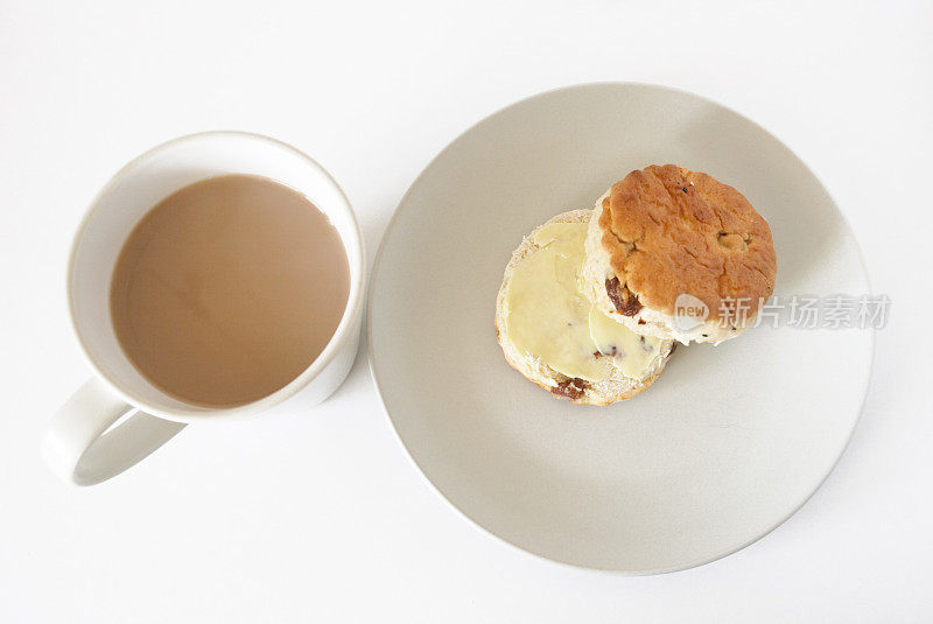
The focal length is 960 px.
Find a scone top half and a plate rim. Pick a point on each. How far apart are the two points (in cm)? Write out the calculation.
Scone top half: pixel (679, 256), depth ~ 33.3 cm
Plate rim: pixel (442, 493), depth ~ 34.3 cm
Offset in the image plane ~ 11.8 cm
Depth offset = 34.3 - 33.3 = 1.0 cm
Total distance = sqrt(offset in the image plane**2 + depth offset**2) = sqrt(11.8**2 + 1.0**2) = 11.8 cm
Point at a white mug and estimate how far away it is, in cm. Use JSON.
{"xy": [91, 317], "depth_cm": 31.0}
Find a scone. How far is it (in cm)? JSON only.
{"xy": [568, 322], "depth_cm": 35.6}
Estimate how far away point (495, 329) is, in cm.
37.0
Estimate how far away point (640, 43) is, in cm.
41.1
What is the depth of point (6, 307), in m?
0.396
